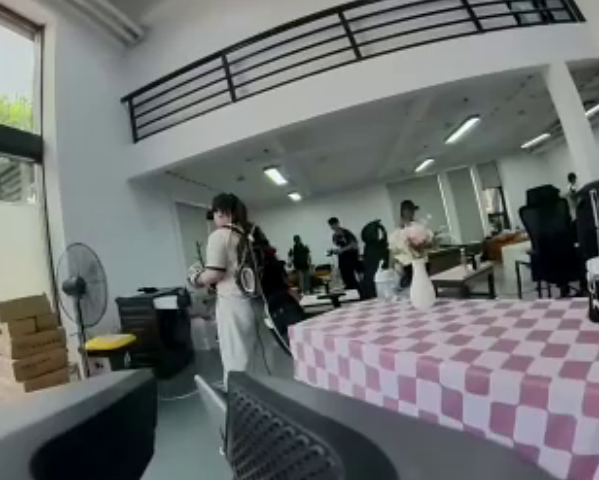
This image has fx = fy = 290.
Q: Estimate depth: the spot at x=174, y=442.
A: 144.5 cm
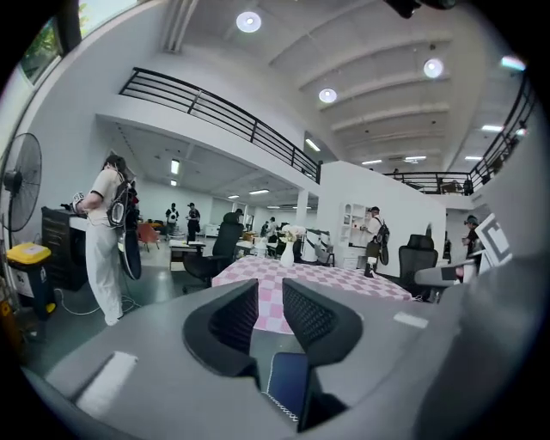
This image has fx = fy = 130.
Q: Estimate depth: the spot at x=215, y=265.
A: 134.5 cm
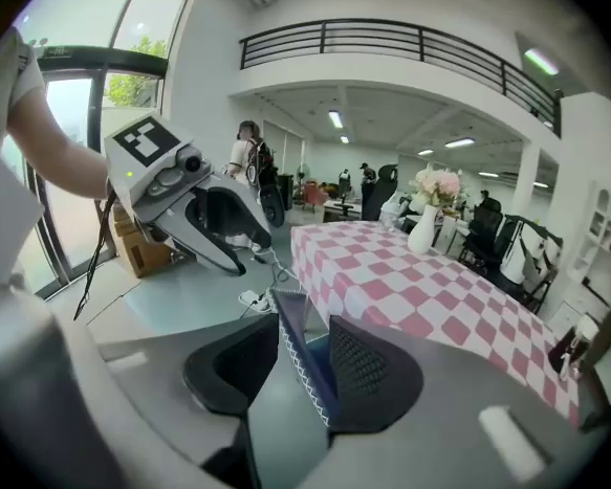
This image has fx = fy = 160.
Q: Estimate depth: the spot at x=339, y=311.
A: 43.6 cm
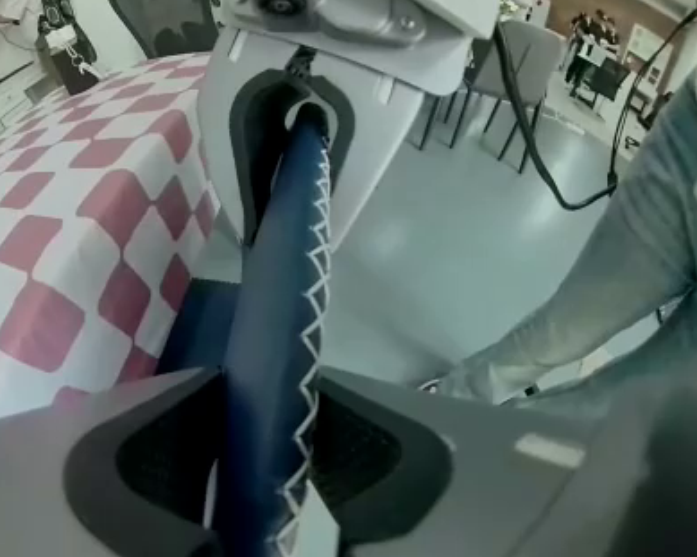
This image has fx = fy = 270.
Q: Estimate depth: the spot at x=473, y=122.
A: 180.2 cm
